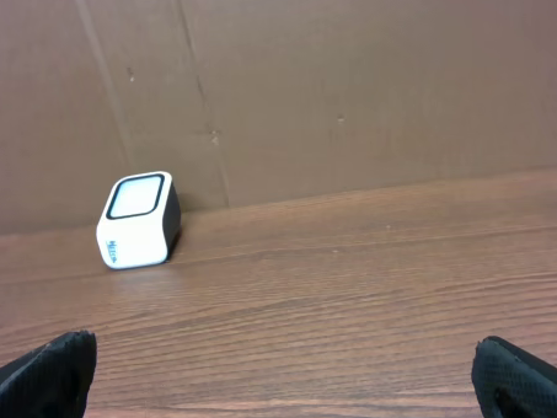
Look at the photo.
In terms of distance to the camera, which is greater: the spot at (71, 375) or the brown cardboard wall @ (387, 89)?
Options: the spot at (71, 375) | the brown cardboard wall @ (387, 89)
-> the brown cardboard wall @ (387, 89)
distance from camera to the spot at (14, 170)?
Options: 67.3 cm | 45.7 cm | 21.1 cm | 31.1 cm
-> 67.3 cm
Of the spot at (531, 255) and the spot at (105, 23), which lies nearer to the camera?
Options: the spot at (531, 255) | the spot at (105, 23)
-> the spot at (531, 255)
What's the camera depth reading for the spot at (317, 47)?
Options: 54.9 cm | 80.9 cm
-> 54.9 cm
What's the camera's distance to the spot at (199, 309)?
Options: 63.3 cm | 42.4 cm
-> 42.4 cm
